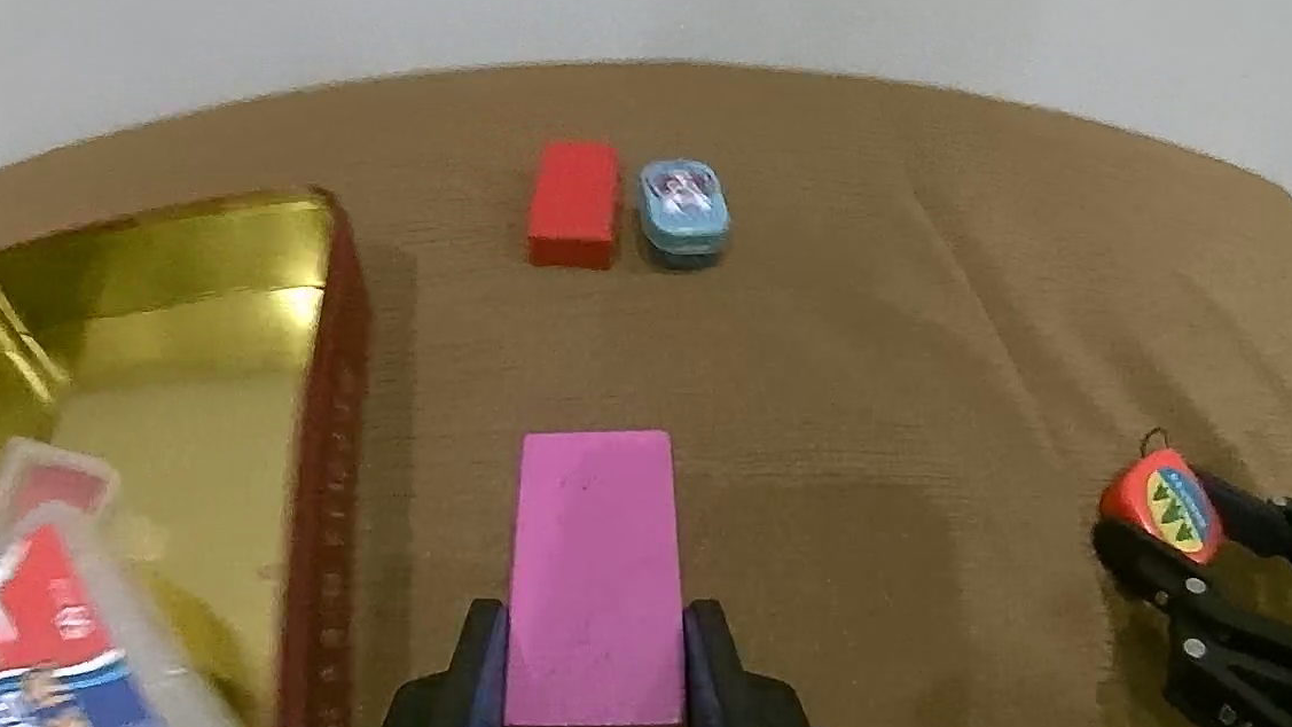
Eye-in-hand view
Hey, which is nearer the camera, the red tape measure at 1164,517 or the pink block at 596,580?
The pink block
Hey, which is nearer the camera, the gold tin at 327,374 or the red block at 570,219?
The gold tin
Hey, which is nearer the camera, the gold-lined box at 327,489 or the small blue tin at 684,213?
The gold-lined box
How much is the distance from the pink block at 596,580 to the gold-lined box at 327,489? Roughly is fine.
Roughly 8 cm
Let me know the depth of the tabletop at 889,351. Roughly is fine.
Roughly 23 cm
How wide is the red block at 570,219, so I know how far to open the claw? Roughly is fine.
Roughly 3 cm
